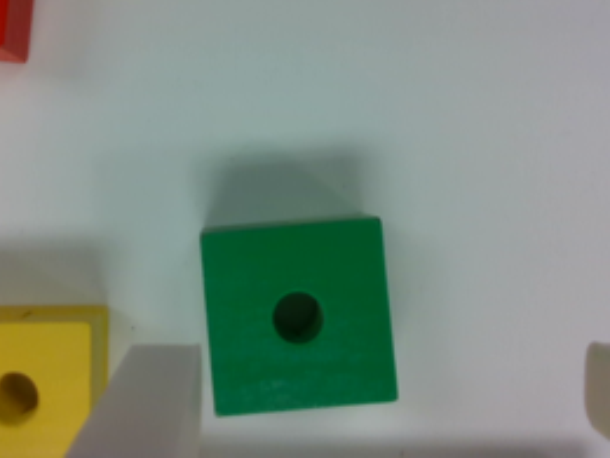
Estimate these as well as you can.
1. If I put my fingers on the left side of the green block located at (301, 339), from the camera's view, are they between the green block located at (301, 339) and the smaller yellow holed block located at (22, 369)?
yes
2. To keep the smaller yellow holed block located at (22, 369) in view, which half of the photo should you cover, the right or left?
right
